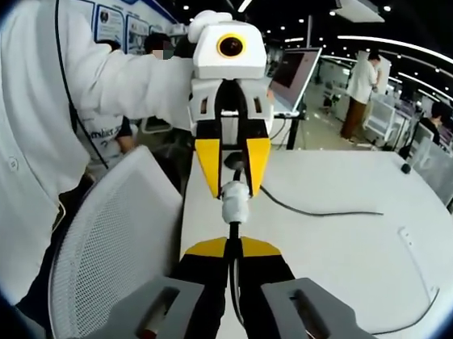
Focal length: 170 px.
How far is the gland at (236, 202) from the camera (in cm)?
12.9
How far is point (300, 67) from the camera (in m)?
0.516
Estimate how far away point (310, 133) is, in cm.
274.2
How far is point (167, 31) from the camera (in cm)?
330.5
